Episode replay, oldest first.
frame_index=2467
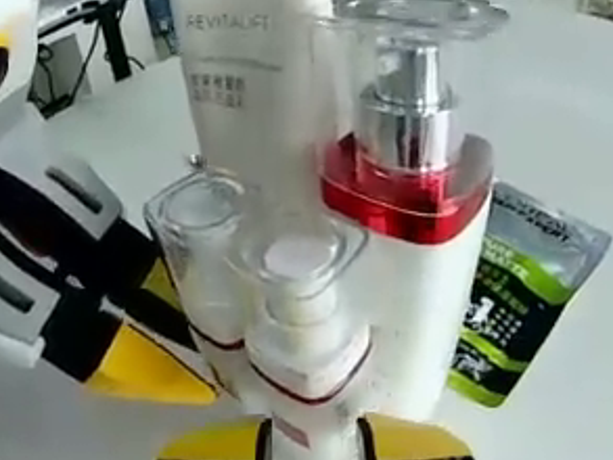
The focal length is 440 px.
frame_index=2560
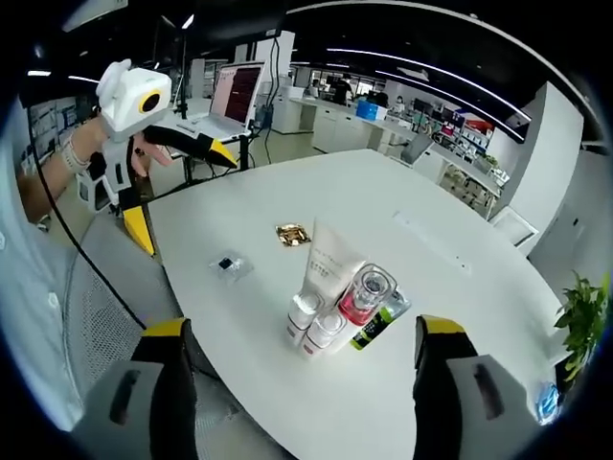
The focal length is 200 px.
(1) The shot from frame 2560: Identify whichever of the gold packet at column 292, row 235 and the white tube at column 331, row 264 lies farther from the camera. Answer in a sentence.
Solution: I think the gold packet.
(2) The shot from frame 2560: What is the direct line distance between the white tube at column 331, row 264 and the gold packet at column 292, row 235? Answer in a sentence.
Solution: It comes to 25.8 centimetres.
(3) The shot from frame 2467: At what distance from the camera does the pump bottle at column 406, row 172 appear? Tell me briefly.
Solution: Close to 9.3 centimetres.
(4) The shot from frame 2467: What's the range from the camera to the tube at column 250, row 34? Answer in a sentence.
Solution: It's about 10.2 centimetres away.
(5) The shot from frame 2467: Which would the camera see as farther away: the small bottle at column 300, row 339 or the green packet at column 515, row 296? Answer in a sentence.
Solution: The farther one is the green packet.
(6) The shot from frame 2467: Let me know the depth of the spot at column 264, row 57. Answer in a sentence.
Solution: Its depth is about 10.3 centimetres.
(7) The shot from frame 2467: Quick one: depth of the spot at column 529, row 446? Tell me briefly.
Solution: Depth: 15.9 centimetres.
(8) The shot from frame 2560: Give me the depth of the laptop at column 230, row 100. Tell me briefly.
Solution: 57.7 centimetres, roughly.
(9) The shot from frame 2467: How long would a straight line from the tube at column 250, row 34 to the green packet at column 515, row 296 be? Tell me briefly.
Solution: 19.4 centimetres
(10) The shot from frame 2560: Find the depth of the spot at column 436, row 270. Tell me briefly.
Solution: About 41.9 centimetres from the camera.
